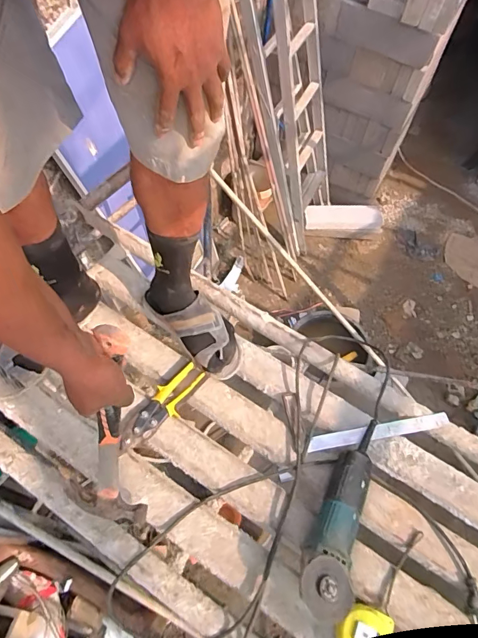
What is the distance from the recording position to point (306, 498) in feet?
2.349

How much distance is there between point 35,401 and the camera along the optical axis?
0.762m

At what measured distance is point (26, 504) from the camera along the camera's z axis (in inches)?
66.64

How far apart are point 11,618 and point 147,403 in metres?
1.295

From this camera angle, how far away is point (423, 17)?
221.9 centimetres

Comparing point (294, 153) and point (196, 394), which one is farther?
point (294, 153)

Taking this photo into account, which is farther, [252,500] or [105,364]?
[252,500]

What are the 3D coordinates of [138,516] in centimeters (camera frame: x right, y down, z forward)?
(-15.2, 30.0, 63.3)

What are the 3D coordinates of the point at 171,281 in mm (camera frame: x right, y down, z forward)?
(-127, -70, 776)

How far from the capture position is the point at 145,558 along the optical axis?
2.115 ft

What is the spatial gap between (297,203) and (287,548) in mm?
2443

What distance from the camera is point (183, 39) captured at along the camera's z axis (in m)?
0.416

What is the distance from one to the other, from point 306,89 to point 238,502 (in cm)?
255.0

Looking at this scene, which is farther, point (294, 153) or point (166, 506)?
point (294, 153)

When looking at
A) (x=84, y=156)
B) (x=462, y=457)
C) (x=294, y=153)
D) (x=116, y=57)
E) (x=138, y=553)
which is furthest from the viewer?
(x=294, y=153)

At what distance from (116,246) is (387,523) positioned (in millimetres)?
785

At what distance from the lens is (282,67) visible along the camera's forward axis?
217.7cm

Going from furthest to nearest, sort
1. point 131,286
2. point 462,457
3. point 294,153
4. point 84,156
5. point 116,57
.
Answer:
point 294,153
point 84,156
point 131,286
point 462,457
point 116,57

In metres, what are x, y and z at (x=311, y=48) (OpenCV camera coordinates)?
(0.425, -1.596, 2.449)

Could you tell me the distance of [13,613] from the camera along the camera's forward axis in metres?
1.456

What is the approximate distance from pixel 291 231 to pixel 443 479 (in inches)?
91.16

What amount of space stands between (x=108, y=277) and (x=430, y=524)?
2.569 feet

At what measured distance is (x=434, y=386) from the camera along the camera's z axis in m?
2.639
